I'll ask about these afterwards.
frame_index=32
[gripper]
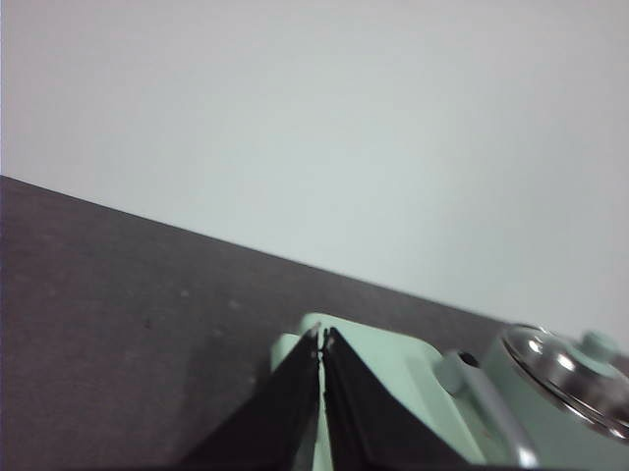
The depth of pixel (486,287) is 882 millimeters.
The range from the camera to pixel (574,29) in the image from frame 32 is 712 millimeters.
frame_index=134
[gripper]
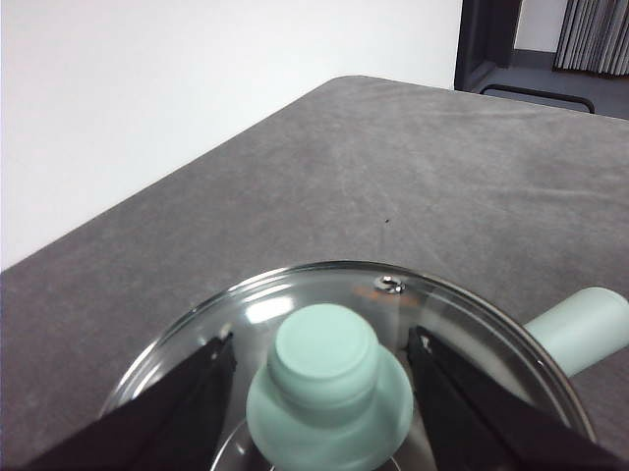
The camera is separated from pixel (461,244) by 437 millimeters.
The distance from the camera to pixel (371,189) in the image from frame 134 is 522 millimeters.
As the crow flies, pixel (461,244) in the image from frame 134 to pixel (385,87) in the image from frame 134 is 422 millimeters.
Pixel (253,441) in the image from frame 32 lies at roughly 72 millimeters from the camera.
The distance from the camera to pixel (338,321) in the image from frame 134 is 130 millimeters.
